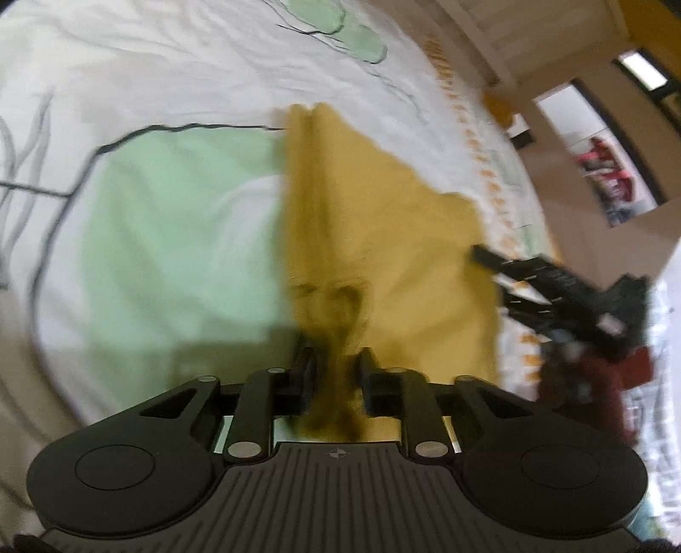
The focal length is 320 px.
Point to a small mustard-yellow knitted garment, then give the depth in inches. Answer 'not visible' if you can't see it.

column 375, row 221, 7 in

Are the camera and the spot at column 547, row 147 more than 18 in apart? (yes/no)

yes

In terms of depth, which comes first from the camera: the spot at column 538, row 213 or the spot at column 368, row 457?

spot at column 368, row 457

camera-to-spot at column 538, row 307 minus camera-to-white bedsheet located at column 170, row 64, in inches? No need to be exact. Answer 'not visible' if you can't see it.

4

